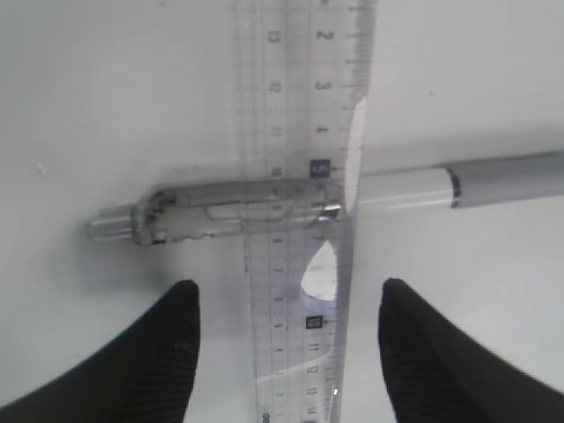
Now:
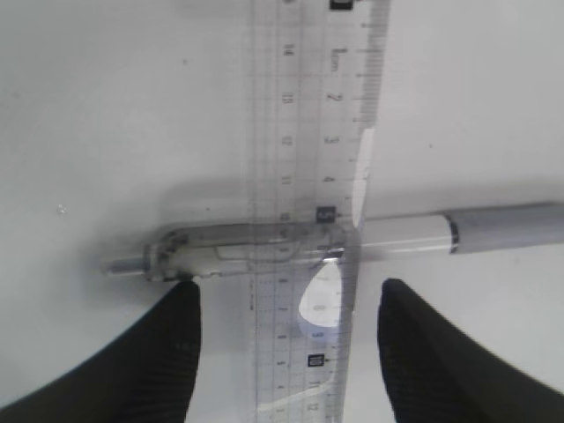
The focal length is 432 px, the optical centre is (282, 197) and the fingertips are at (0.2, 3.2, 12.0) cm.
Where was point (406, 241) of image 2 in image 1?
[405, 196]
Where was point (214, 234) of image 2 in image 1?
[203, 193]
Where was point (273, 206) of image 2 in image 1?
[264, 161]
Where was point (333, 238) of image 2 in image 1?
[328, 195]
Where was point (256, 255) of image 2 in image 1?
[249, 214]
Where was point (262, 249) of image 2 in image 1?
[254, 208]
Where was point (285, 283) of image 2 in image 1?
[280, 243]
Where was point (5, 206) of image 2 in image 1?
out of view
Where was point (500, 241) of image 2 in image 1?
[505, 194]
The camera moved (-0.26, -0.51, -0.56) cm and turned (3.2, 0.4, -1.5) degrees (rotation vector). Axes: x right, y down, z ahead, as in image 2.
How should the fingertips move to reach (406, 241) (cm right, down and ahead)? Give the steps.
Match in image 1: (405, 196)
Lens distortion: small
Corrected for the turn = (405, 196) rotated by (-3.2, -0.4, 1.5) degrees = (402, 223)
Parallax in y = 223 - 241 = -18 px
Pixels from centre = 223 - 197 = 26 px
Depth = (focal length · move down - pixels from centre · move ahead) / parallax = (432 · (-0.51) - 26 · (-0.56)) / (-18) = (-220.32 - (-14.56)) / (-18) = -205.76 / (-18) = 11.4 cm
Right of the camera = (x - centre x) · depth / focal length = (406 - 282) · 11.4 / 432 = 3.3 cm
Down from the camera = (y - centre y) · depth / focal length = (241 - 197) · 11.4 / 432 = 1.2 cm
Offset = (right, down, depth) - fingertips = (3.3, 1.2, 11.4) - (0.2, 3.2, 12.0) = (3.1, -2.0, -0.6) cm
If I closed now, would that point be between the fingertips? no
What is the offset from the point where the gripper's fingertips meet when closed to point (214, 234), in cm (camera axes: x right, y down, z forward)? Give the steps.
Match in image 1: (203, 193)
Lens distortion: small
Corrected for the turn = (203, 193) rotated by (-3.2, -0.4, 1.5) degrees = (200, 215)
Parallax in y = 215 - 234 = -19 px
Pixels from centre = 215 - 197 = 18 px
Depth = (focal length · move down - pixels from centre · move ahead) / parallax = (432 · (-0.51) - 18 · (-0.56)) / (-19) = (-220.32 - (-10.08)) / (-19) = -210.24 / (-19) = 11.1 cm
Right of the camera = (x - centre x) · depth / focal length = (214 - 282) · 11.1 / 432 = -1.7 cm
Down from the camera = (y - centre y) · depth / focal length = (234 - 197) · 11.1 / 432 = 1.0 cm
Offset = (right, down, depth) - fingertips = (-1.7, 1.0, 11.1) - (0.2, 3.2, 12.0) = (-1.9, -2.2, -0.9) cm
If I closed now, would that point be between the fingertips? no
